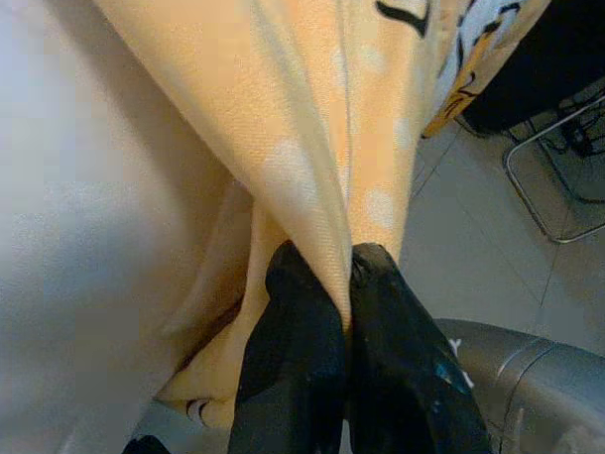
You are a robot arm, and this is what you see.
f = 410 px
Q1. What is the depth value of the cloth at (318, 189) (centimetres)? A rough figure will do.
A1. approximately 7 centimetres

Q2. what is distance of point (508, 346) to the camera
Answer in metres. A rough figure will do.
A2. approximately 0.30 metres

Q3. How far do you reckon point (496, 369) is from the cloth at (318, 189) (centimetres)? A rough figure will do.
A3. approximately 28 centimetres

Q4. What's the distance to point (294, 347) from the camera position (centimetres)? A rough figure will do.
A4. approximately 6 centimetres

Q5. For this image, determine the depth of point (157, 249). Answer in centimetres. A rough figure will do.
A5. approximately 10 centimetres

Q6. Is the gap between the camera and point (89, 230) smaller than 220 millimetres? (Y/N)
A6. Y

